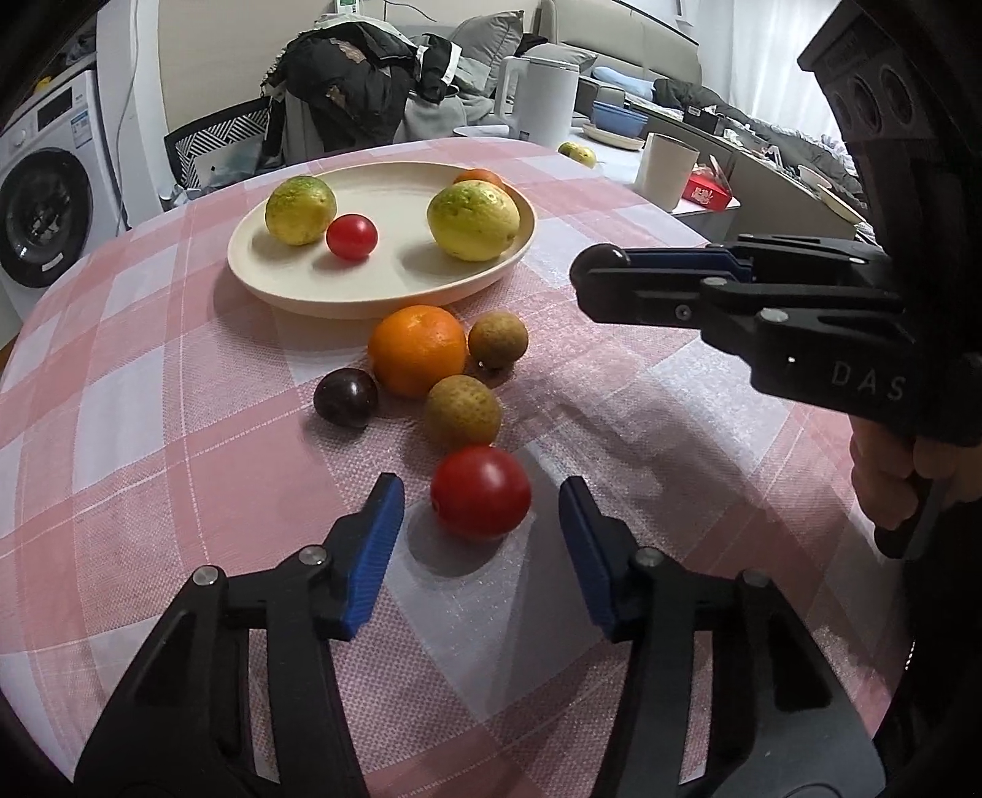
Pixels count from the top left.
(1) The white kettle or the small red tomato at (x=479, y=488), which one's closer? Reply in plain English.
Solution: It's the small red tomato.
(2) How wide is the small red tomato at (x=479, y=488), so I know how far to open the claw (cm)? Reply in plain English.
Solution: Something like 3.1 centimetres.
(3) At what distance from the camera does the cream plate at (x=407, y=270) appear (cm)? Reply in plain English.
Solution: Approximately 21.7 centimetres.
